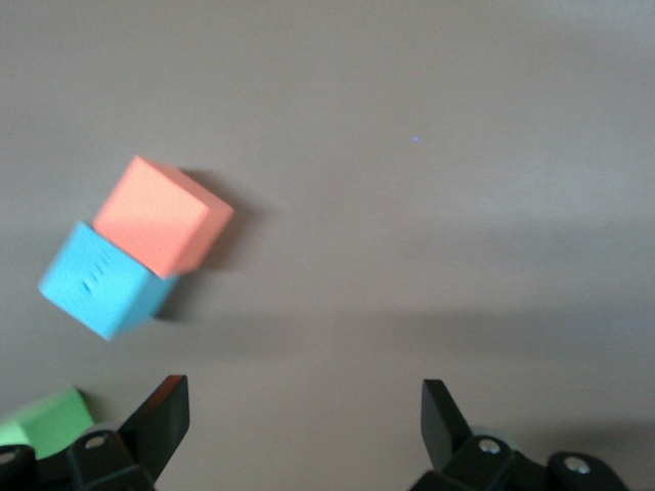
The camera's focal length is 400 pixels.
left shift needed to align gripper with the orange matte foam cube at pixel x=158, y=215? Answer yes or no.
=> Yes
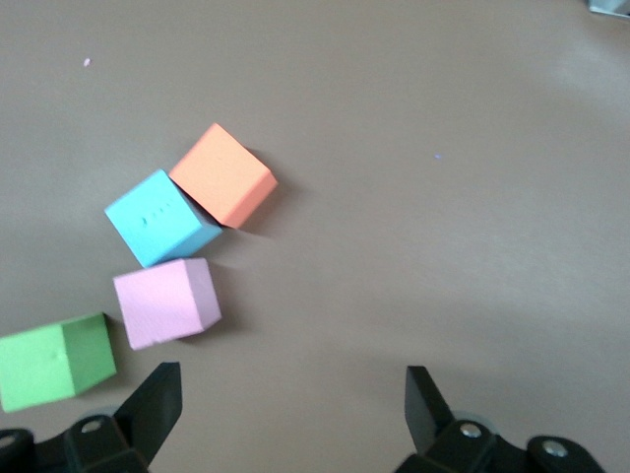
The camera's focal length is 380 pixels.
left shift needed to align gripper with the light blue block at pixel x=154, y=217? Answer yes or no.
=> Yes
